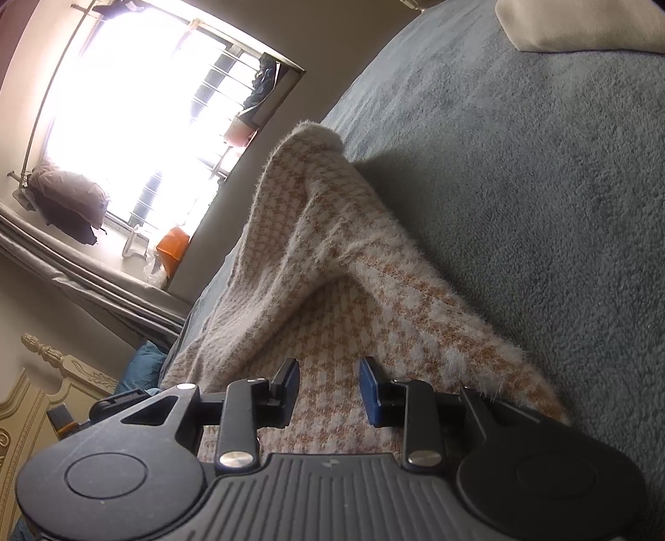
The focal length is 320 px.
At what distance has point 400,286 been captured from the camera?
0.130 meters

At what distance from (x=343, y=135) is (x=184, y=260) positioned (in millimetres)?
1471

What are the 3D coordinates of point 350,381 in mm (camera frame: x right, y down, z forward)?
(8, 47, 132)

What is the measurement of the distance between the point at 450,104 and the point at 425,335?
191mm

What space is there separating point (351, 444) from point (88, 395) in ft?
5.709

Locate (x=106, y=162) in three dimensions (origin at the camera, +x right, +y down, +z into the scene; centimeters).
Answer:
(-170.2, -83.9, 191.5)

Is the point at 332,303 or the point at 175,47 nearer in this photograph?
the point at 332,303

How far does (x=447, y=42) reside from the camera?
12.08 inches

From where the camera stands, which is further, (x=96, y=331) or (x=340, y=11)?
(x=96, y=331)

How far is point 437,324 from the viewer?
0.103 m

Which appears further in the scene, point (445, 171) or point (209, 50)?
point (209, 50)

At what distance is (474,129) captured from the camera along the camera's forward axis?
0.169 meters

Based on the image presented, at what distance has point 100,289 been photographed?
1.464 m

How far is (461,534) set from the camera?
0.035 m

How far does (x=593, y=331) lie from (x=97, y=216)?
2352 mm

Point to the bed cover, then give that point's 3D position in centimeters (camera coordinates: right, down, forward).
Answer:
[550, 208], at (8.1, -2.4, 10.0)

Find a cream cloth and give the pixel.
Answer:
(584, 23)

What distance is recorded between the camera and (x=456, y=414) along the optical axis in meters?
0.078

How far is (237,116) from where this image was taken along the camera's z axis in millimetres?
1456
